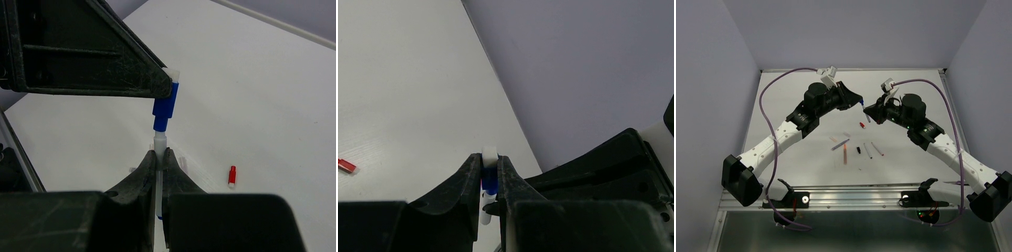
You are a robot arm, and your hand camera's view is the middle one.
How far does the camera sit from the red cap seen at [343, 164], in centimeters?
33.7 cm
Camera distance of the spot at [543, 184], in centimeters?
18.5 cm
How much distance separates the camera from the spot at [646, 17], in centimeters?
57.2 cm
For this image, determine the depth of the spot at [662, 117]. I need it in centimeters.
60.7 cm
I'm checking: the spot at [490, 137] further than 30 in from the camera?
no
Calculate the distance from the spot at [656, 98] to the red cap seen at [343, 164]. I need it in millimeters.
691 mm
